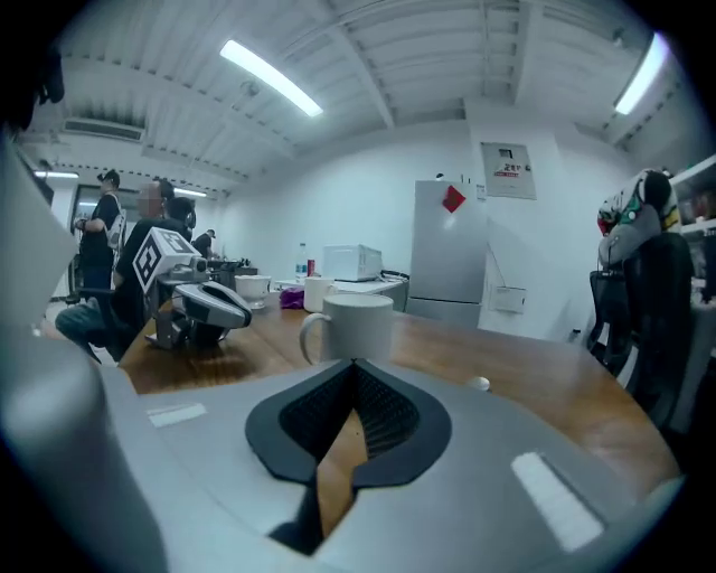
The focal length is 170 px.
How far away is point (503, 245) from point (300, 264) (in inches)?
59.31

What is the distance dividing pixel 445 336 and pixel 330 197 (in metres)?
2.20

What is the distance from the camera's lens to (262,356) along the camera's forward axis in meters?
0.21

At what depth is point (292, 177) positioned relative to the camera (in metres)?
2.42

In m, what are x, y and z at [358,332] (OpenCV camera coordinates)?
(0.001, 0.048, 0.158)

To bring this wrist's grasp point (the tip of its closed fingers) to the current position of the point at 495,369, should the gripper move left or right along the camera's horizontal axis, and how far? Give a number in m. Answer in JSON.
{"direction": "right", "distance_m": 0.194}

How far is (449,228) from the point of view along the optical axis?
0.99 meters

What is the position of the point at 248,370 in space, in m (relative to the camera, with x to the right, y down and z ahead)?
(-0.131, 0.106, 0.170)

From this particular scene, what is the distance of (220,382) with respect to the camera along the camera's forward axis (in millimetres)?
138

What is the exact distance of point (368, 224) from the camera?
182.3cm

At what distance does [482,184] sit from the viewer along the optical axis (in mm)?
1096

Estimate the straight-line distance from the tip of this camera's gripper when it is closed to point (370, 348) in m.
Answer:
0.06

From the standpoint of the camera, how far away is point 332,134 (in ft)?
6.44

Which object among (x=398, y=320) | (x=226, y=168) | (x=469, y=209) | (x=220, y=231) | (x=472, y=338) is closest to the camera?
(x=472, y=338)

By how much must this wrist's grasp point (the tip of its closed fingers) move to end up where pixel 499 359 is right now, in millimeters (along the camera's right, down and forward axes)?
(225, 65, 95)

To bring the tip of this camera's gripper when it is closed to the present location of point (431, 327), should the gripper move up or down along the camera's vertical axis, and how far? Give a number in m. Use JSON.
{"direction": "down", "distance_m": 0.051}

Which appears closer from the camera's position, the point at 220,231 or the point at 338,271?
the point at 338,271

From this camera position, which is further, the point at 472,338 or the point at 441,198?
the point at 441,198

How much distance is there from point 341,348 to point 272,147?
328.7 cm

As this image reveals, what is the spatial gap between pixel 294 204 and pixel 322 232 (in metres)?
0.79

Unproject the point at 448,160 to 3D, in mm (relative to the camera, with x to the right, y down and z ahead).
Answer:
(883, -1199, 1322)

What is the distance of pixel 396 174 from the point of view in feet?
5.32

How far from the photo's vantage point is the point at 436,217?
1.01m

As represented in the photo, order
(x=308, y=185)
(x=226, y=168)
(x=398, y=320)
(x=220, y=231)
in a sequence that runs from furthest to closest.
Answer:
(x=220, y=231), (x=226, y=168), (x=308, y=185), (x=398, y=320)

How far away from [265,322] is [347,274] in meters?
0.85

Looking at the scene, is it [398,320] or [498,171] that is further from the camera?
[498,171]

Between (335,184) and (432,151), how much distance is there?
1234 millimetres
